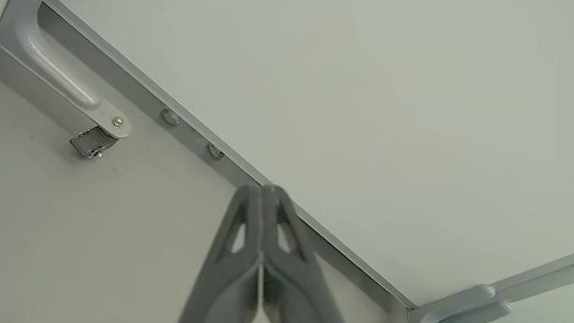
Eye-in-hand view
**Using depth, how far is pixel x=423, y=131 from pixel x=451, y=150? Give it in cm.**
About 5.5 cm.

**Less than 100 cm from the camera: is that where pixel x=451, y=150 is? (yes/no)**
Yes.

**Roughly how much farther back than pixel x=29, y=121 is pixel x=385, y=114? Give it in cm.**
About 9.4 cm.

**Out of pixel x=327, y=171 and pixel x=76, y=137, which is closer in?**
Pixel x=76, y=137.

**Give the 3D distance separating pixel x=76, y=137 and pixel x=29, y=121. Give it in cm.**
About 6.6 cm.

